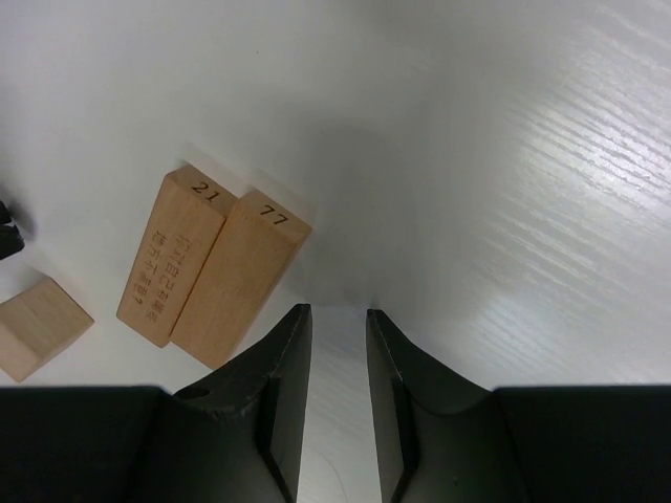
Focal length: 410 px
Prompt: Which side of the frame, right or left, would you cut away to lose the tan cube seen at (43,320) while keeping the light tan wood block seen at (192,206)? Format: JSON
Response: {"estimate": "left"}

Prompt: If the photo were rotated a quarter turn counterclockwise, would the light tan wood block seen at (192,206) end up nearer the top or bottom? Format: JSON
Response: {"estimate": "bottom"}

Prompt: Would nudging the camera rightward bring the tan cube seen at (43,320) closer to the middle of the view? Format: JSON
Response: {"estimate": "no"}

